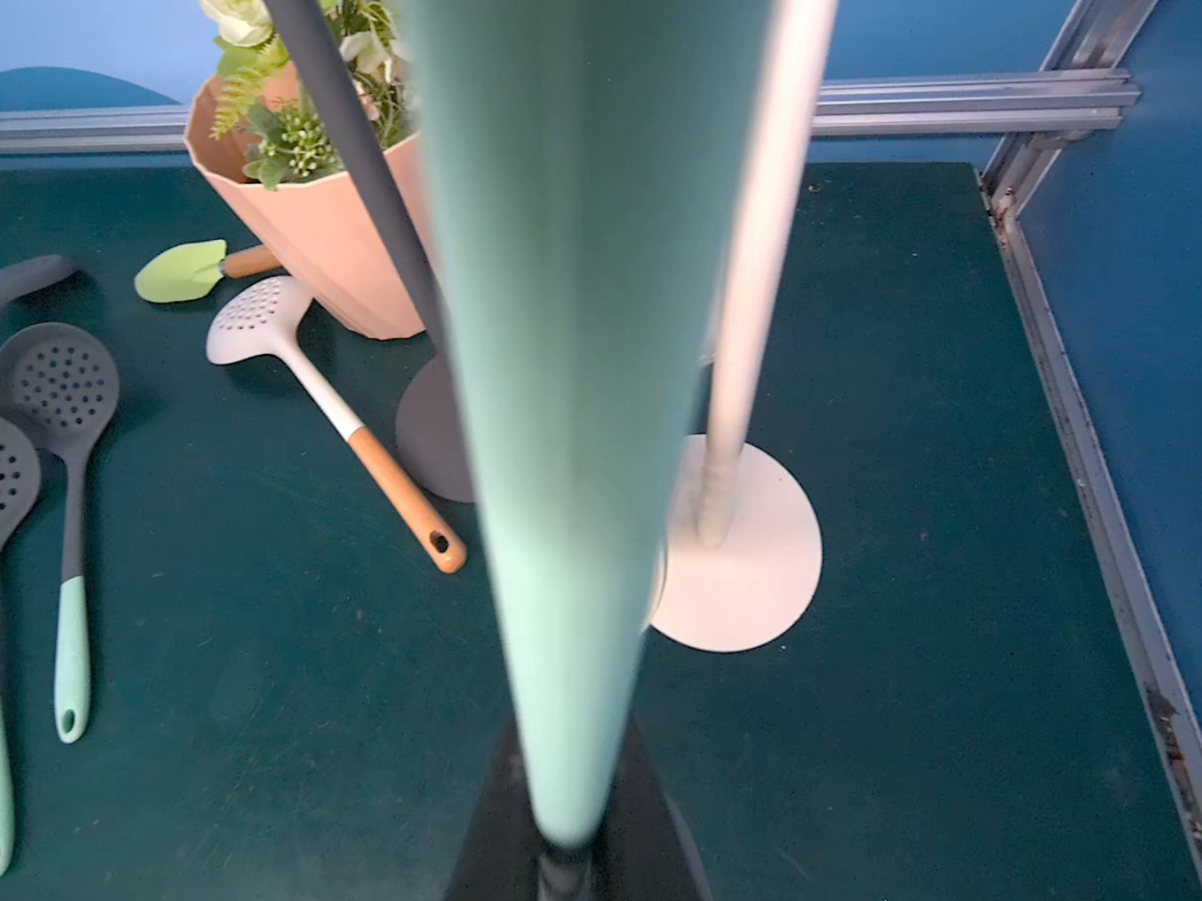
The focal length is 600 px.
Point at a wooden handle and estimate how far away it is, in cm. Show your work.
Position in the image: (437, 535)
Edges: (357, 428), (459, 567)
Size in the image = √((459 − 357)² + (567 − 428)²) = 172 px
Physical size ≈ 12.6 cm
Depth = focal length × physical size / size in the image = 600 × 12.6 / 172 = 44.0 cm
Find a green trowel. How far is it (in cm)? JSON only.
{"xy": [178, 278], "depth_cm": 59.6}
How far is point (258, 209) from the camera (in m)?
0.395
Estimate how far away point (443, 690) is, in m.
0.383
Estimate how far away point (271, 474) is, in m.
0.480
